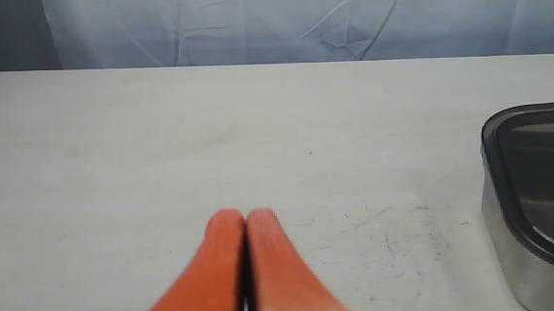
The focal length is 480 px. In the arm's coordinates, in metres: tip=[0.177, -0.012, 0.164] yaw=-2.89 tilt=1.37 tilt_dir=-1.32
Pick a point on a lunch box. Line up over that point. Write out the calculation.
Lunch box: pixel (520, 200)
Where the gripper would land: below the image
Offset right in the image ≈ 0.181 m
Offset up in the image ≈ 0.157 m
Image right, in the arm's axes = (cos(yaw), sin(yaw)) = (cos(-2.89), sin(-2.89)) = (-0.969, -0.249)
Image up, in the arm's axes = (-sin(yaw), cos(yaw)) = (0.249, -0.969)
Move = offset right × image right + offset up × image up = 0.181 × (-0.969, -0.249) + 0.157 × (0.249, -0.969) = (-0.136, -0.197) m
Target = tip + move = (0.177, -0.012) + (-0.136, -0.197) = (0.041, -0.209) m
Distance to move = √((-0.136)² + (-0.197)²) = 0.239 m
Lined up already (within 0.02 m)? 0.239 ≥ 0.02, so no
